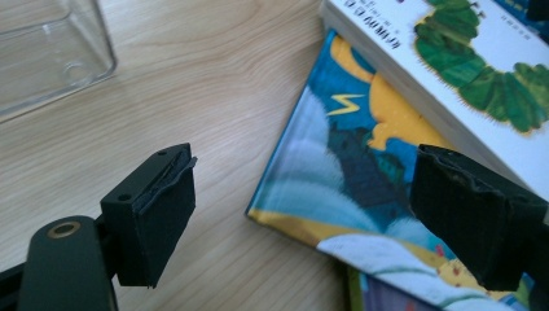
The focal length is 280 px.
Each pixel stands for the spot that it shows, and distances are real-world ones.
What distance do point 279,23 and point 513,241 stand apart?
0.622 feet

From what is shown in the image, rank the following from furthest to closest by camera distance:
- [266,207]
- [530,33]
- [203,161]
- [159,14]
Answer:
[530,33] → [159,14] → [203,161] → [266,207]

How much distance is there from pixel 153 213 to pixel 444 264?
0.13m

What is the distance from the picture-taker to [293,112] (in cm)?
14.6

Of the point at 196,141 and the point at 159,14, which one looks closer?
the point at 196,141

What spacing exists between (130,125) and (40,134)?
40mm

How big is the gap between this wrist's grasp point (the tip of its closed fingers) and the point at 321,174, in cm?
2.7

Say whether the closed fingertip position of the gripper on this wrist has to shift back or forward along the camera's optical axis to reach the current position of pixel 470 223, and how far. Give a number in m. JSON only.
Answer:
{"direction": "back", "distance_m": 0.040}

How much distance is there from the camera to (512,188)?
0.07 m

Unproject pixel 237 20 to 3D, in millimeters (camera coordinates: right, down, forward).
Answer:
(-26, -95, 196)

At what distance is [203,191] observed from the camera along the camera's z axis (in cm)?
14.6

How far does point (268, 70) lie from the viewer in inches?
7.34

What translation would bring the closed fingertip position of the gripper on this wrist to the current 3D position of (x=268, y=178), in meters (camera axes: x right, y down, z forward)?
(-0.012, 0.008, 0.017)

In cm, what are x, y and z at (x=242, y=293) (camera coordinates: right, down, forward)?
(-1.5, 6.5, 13.3)

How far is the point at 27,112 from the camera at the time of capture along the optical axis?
13.8 centimetres

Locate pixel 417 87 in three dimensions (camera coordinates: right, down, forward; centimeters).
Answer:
(8.1, -3.8, 15.8)

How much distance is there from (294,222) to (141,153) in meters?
0.09

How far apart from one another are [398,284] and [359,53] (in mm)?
129

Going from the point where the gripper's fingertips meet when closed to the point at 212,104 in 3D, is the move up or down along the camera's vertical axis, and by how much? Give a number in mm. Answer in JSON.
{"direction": "up", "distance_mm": 32}

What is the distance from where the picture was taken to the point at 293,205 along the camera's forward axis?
0.12 meters

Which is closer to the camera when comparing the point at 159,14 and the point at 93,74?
the point at 93,74

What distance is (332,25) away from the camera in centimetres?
17.5

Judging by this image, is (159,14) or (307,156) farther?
(159,14)

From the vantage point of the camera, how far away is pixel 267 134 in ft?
0.55

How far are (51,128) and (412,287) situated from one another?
188 mm

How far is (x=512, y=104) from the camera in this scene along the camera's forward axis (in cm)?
16.8

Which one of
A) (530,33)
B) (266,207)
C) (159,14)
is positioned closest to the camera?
(266,207)
